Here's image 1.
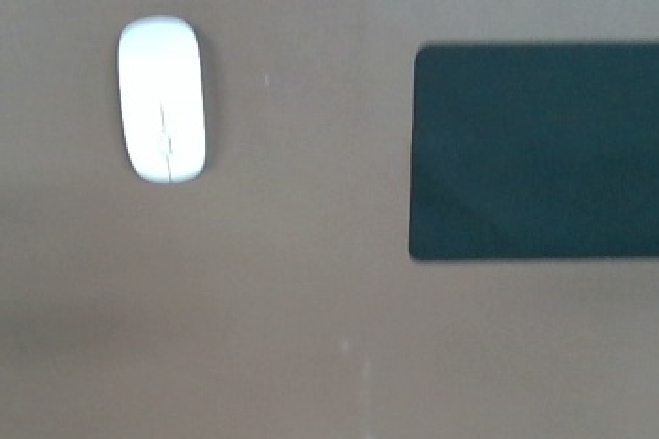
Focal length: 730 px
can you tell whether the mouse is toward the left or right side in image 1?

Left

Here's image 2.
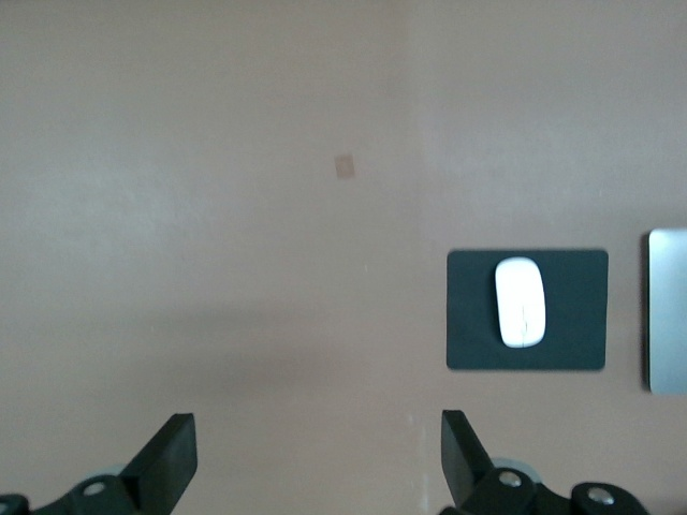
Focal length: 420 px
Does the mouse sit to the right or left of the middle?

Right

